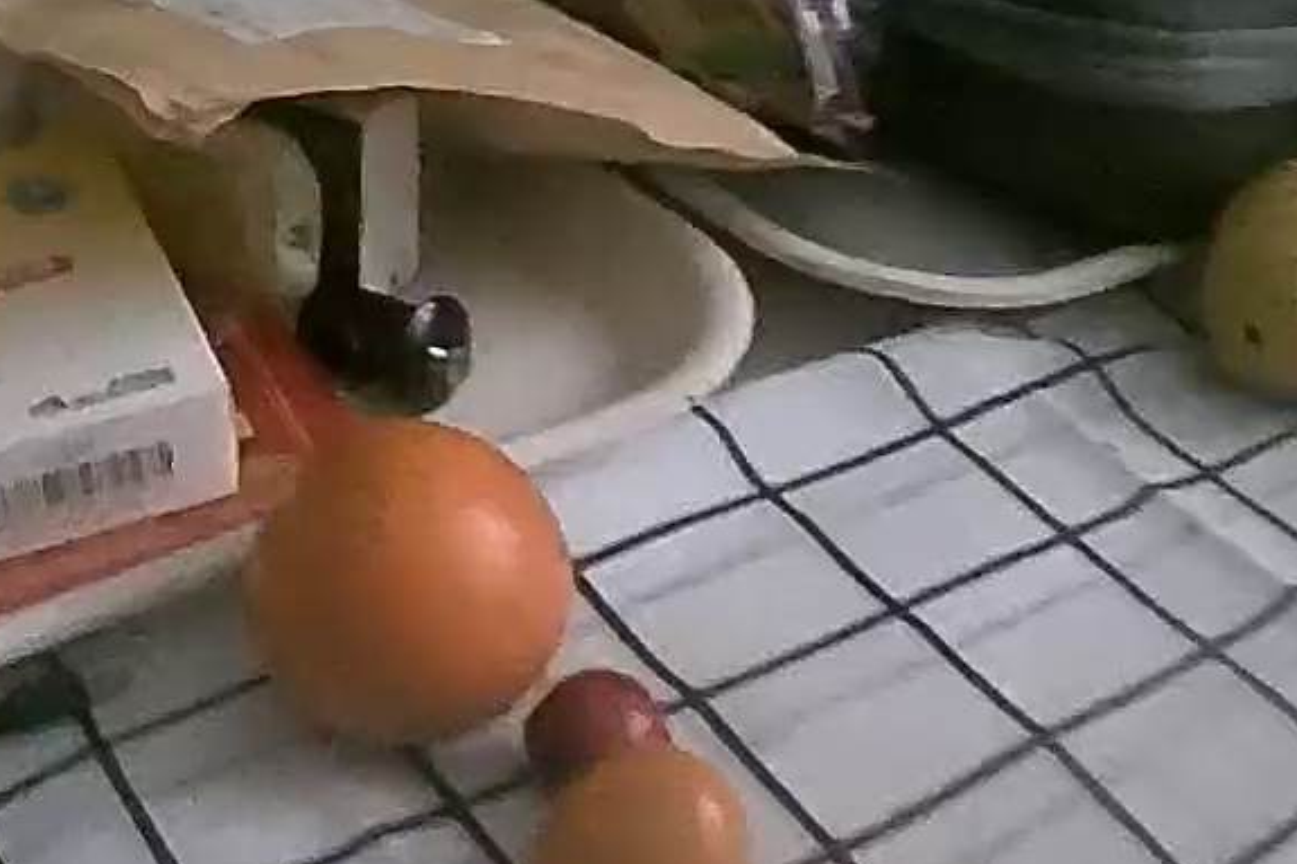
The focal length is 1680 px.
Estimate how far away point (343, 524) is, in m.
0.25
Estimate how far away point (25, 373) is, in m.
0.30
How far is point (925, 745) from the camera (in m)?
0.28
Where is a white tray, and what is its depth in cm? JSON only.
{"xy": [619, 339], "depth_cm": 35.8}
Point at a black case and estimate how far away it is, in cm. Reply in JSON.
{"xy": [1183, 23], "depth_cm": 34.7}
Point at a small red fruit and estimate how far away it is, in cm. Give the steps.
Location: (596, 723)
Endpoints: (524, 749), (650, 694)
Apparent span = sqrt((650 - 524)**2 + (749 - 694)**2) = 137 px
Real span ~ 2.1 cm
Distance = focal length * real span / apparent span = 1680 * 2.1 / 137 = 25.8 cm
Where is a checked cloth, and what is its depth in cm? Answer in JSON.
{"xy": [1002, 745], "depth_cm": 28.1}
